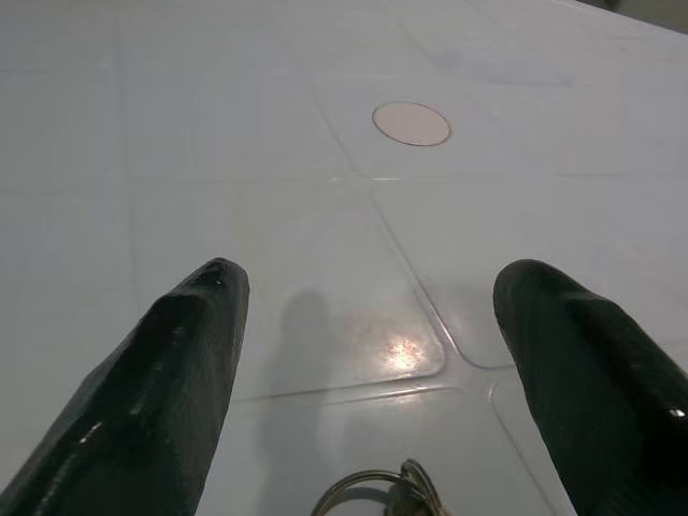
Estimate depth: the point at (20, 285). (in m) Roughly is fine. Number only.
0.15
Depth ordering question: the point at (263, 381) in front of the point at (373, 301) relative to the camera? (Y/N)
Y.
Please report the distance between the lens and the point at (420, 218). (in m) Roughly is fine. Number only.
0.20
Checking: how far is the point at (257, 82) from my camera right now (m)? Roughly is fine. Number only.
0.27
